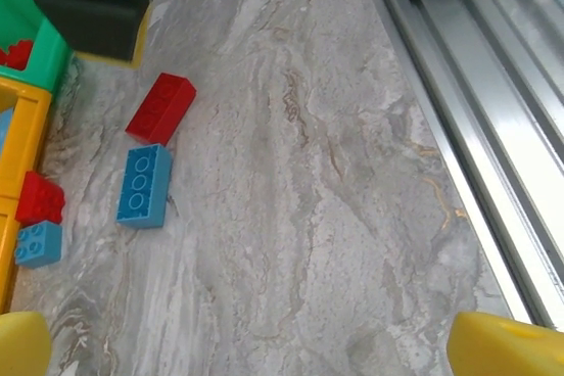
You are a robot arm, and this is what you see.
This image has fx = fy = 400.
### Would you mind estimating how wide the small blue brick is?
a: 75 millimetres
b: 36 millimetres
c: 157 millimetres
b

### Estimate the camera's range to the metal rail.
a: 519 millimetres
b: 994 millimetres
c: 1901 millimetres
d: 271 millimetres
d

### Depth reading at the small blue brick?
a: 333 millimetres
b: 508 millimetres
a

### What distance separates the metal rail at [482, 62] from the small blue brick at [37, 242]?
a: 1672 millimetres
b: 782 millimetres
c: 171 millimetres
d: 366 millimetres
d

